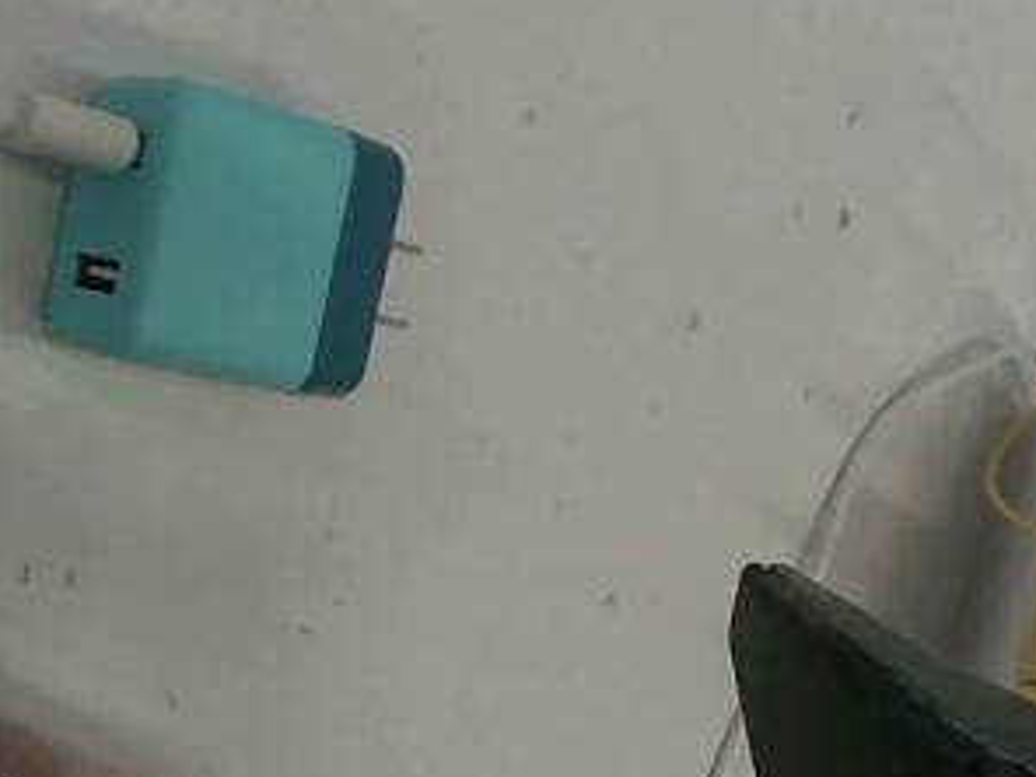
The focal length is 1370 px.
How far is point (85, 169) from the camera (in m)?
0.19
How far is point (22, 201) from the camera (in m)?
0.20
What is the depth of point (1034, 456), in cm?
41.1
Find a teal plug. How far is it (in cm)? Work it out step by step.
Position in the image: (229, 257)
Edge pixels: (68, 200), (386, 270)
Size in the image = sqrt((386 - 68)^2 + (270 - 200)^2) = 326 px
True size: about 4.9 cm
Distance from the camera = focal length * true size / size in the image = 1370 * 4.9 / 326 = 20.6 cm
